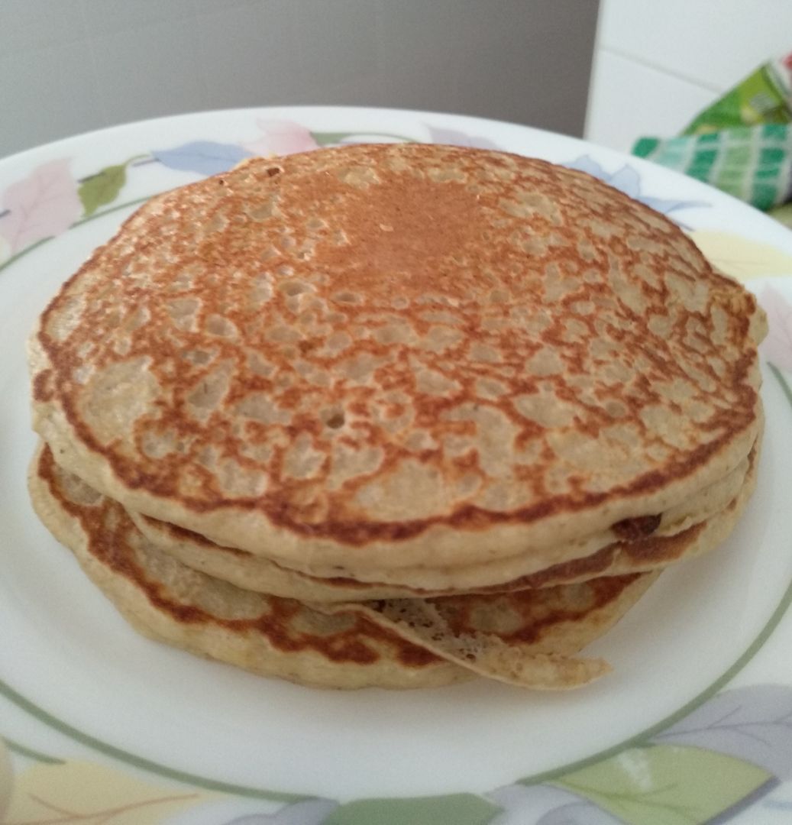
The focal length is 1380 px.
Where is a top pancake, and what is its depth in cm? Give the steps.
Pixel: (397, 357)
Edges: (35, 357), (753, 357)
Apparent size = 753 - 35 = 718 px
True size ≈ 14.5 cm
Depth = focal length · true size / apparent size = 1380 · 14.5 / 718 = 27.9 cm
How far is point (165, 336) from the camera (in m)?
0.281
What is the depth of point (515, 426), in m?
0.267
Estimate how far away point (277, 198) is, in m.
0.307
